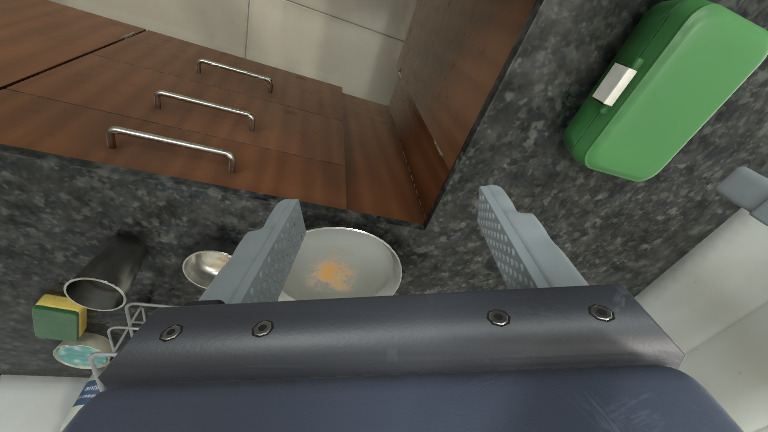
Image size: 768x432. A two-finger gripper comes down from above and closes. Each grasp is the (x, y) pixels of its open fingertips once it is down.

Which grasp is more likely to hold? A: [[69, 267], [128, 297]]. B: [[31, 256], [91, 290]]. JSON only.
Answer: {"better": "A", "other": "finger_hits_object"}

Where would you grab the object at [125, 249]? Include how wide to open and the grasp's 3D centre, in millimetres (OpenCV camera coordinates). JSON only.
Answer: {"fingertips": [[71, 265], [139, 290]], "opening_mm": 90, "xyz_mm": [-411, 93, 489]}

